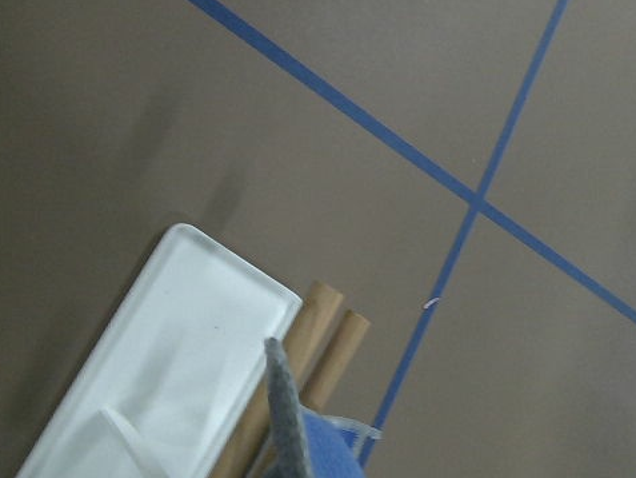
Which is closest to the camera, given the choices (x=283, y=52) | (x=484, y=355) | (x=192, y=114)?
(x=192, y=114)

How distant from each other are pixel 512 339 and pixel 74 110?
40.0cm

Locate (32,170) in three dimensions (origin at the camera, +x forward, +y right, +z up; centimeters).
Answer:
(32.8, -15.3, 3.7)

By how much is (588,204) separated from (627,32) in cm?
15.4

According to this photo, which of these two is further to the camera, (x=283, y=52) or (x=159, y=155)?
(x=283, y=52)

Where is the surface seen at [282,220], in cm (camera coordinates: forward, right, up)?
(41.2, -2.4, 1.2)

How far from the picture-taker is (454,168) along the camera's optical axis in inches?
19.01

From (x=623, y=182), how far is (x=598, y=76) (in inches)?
4.14

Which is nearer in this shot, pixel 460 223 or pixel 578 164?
pixel 460 223

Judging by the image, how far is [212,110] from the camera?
0.38 meters

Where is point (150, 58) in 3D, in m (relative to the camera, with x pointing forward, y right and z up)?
(0.353, -0.096, 0.103)

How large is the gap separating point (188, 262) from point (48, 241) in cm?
8.2

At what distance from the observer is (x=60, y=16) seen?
1.068 ft

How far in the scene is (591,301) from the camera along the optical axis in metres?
0.59

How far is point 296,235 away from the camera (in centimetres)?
41.9

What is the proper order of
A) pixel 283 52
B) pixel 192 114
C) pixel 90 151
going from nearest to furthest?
pixel 90 151 < pixel 192 114 < pixel 283 52

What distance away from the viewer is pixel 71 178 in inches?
13.35

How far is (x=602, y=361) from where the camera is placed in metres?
0.62

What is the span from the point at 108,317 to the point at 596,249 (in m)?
0.45

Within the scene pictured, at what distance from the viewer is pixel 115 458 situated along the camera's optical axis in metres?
0.37

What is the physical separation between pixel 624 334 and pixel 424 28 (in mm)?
380

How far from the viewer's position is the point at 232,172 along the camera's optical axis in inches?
15.30

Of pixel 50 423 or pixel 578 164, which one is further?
pixel 578 164
